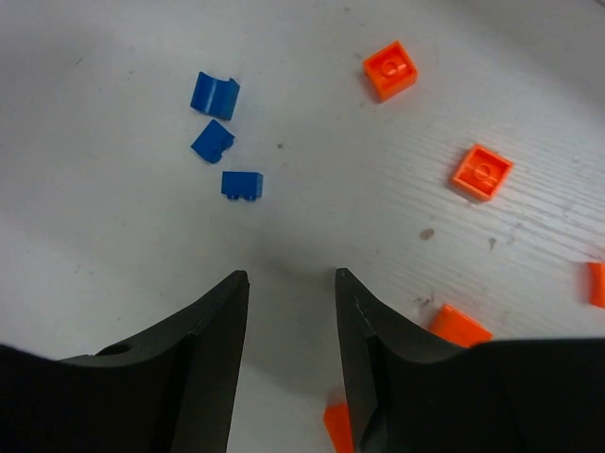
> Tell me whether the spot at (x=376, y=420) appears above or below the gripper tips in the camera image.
below
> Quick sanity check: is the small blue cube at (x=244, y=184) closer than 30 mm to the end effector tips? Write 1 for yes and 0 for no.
0
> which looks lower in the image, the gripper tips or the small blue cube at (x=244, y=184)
the gripper tips
